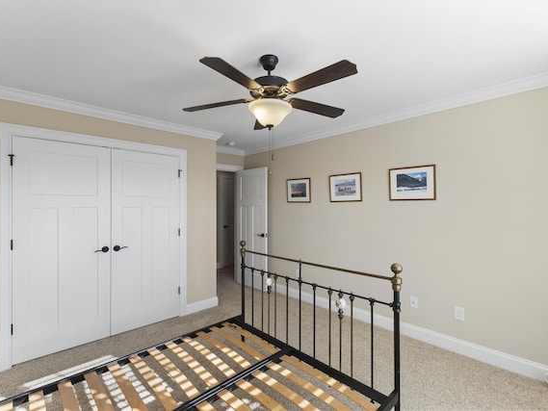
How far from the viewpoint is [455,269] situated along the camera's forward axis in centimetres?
274

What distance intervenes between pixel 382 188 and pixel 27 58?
3.31 metres

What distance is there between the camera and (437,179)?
9.27 feet

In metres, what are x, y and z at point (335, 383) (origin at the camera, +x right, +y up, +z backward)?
(0.38, -1.10, -1.75)

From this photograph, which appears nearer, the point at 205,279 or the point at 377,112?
the point at 377,112

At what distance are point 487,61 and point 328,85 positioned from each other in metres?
1.11

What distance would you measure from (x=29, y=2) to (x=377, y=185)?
3.17 m

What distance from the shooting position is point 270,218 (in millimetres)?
4617

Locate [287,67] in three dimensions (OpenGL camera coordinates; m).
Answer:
(0.10, 1.00, -2.05)

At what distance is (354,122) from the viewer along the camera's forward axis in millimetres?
3397

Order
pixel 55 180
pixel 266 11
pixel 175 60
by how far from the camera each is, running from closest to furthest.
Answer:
1. pixel 266 11
2. pixel 175 60
3. pixel 55 180

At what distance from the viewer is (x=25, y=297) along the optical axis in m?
2.54

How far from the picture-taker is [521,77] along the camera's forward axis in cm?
227

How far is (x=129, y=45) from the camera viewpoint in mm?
1778

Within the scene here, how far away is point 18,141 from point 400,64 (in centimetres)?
324

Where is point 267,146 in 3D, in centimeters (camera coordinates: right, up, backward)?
(-11, 96, -464)

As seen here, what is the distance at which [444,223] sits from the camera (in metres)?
2.80

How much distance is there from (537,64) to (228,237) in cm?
577

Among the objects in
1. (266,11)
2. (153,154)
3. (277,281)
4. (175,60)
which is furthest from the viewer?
(277,281)

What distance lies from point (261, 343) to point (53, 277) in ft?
6.85

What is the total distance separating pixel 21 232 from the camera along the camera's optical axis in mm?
2520

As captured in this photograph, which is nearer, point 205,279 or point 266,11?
point 266,11

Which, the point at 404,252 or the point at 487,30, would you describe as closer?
the point at 487,30
